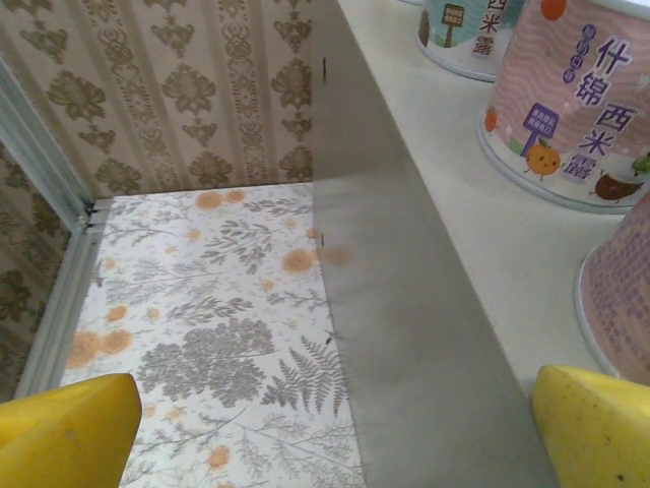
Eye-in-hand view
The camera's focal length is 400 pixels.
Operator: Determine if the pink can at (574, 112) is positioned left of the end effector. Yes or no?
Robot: no
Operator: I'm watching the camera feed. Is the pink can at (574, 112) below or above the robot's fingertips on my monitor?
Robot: above
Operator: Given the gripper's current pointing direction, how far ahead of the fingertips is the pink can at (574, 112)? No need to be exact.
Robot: 5 centimeters
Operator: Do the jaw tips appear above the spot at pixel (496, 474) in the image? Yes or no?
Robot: yes
